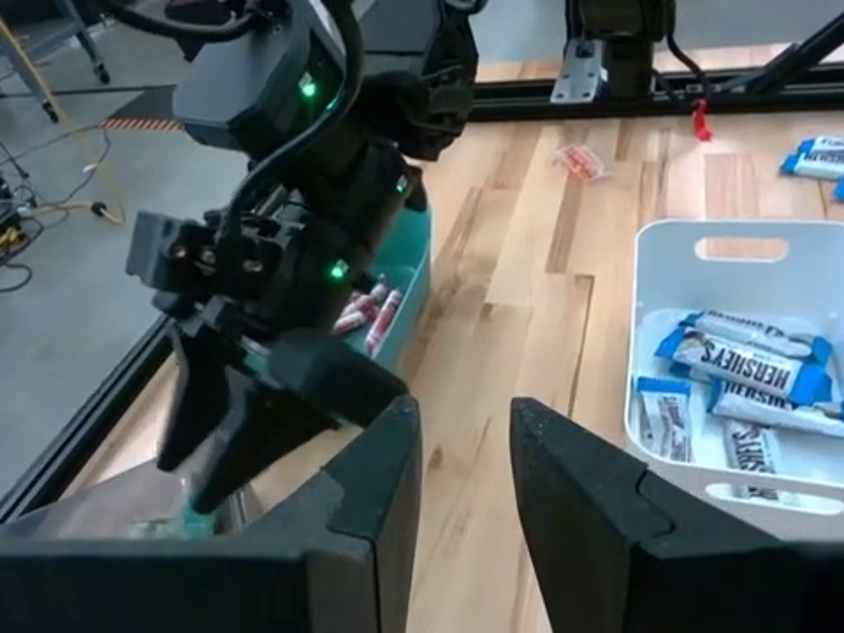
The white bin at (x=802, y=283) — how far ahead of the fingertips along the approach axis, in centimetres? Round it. 28 centimetres
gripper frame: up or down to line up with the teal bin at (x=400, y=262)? down
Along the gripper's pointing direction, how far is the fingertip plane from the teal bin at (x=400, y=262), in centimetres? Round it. 42 centimetres
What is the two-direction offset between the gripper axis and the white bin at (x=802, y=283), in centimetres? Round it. right 25 centimetres, down 5 centimetres
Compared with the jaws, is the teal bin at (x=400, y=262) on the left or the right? left
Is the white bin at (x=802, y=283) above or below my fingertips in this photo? above
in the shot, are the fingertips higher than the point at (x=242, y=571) yes
